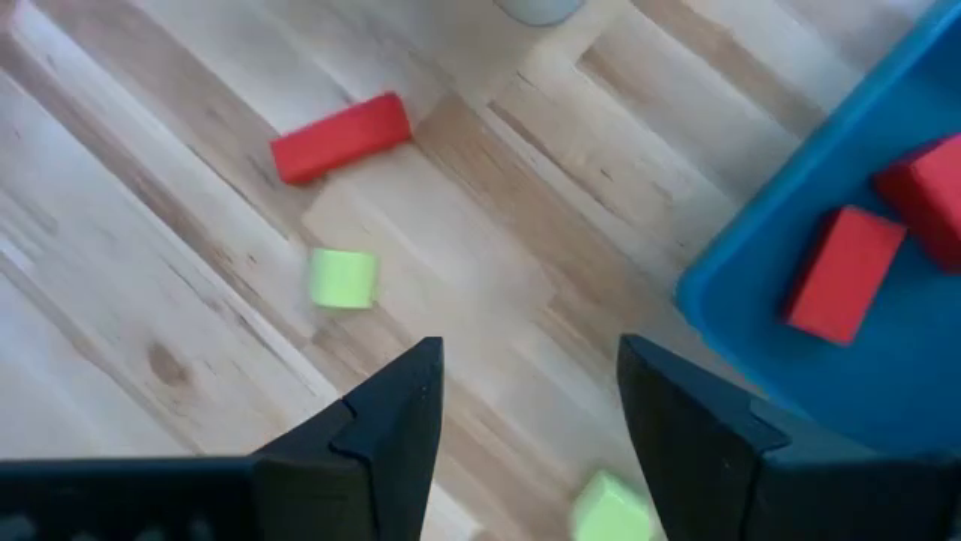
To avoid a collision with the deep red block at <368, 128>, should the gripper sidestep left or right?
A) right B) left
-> A) right
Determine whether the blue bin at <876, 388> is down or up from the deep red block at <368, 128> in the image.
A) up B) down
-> B) down
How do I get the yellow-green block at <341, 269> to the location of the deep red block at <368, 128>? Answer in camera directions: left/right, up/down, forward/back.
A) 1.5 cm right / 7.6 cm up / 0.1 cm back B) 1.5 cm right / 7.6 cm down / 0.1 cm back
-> A) 1.5 cm right / 7.6 cm up / 0.1 cm back
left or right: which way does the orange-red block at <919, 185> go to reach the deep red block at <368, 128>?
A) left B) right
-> A) left
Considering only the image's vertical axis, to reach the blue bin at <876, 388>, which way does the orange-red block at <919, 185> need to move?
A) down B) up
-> A) down
